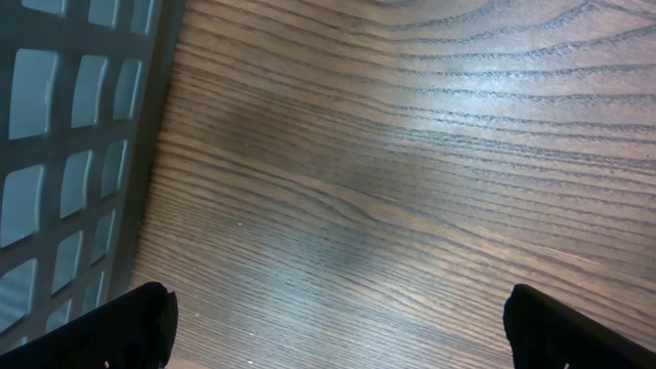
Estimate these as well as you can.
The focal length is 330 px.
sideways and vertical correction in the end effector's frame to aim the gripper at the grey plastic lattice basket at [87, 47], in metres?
Left 0.078 metres, up 0.065 metres

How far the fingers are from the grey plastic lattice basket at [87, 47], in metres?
About 0.111 metres

